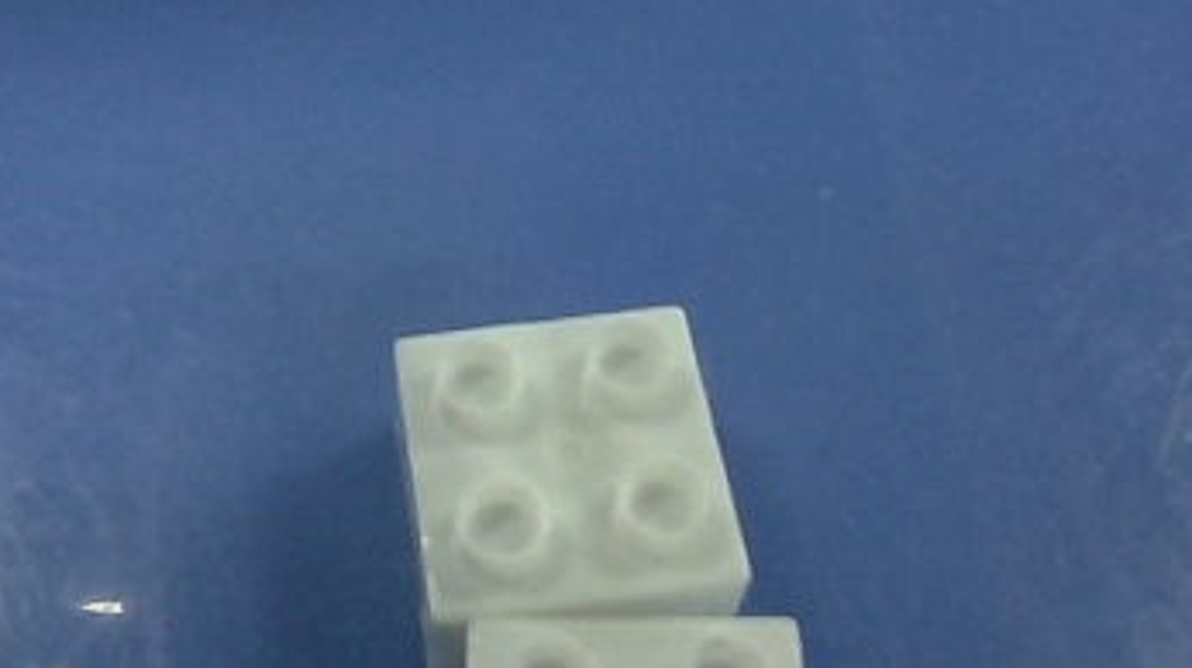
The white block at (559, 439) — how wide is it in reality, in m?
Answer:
Looks like 0.031 m.
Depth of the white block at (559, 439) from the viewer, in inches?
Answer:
Close to 6.5 in.
